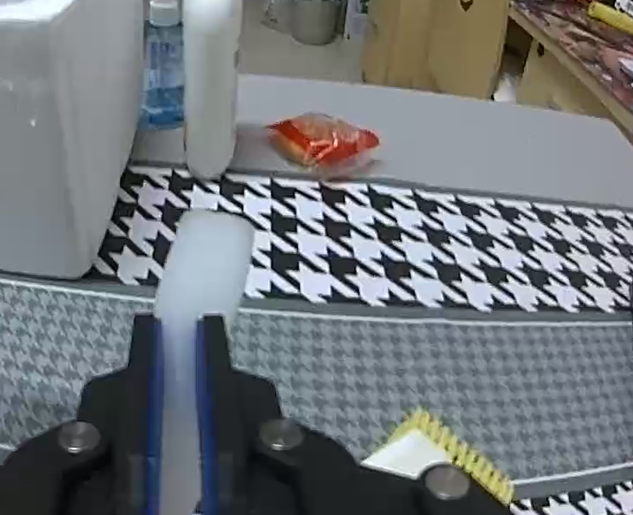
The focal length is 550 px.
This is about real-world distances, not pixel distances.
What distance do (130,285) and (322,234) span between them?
128 mm

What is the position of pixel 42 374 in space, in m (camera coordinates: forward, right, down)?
(0.244, -0.133, 0.063)

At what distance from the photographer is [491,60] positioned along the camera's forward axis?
101.5 centimetres

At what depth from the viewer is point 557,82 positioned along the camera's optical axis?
0.836 m

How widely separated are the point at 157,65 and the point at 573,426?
0.381m

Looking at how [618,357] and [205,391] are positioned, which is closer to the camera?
[205,391]

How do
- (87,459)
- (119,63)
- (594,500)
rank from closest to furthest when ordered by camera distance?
(87,459), (594,500), (119,63)

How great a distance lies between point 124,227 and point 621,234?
0.401 m

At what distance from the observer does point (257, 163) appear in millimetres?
404

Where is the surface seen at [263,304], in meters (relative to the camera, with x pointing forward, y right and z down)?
(0.306, -0.029, 0.027)

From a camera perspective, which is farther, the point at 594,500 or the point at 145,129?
the point at 145,129

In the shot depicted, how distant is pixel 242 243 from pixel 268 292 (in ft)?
0.549

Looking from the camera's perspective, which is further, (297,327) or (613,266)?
(613,266)

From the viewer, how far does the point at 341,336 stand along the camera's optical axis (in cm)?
30.0

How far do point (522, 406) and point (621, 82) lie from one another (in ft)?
2.085

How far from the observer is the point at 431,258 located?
14.07 inches

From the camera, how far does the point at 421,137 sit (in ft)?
1.534

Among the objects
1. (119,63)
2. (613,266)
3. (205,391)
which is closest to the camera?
(205,391)

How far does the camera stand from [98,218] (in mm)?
295

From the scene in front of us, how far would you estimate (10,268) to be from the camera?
282 millimetres

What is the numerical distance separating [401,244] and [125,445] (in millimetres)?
301

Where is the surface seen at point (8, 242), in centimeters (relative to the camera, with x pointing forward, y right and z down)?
(26.6, -16.9, -0.6)

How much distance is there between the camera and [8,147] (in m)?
0.222
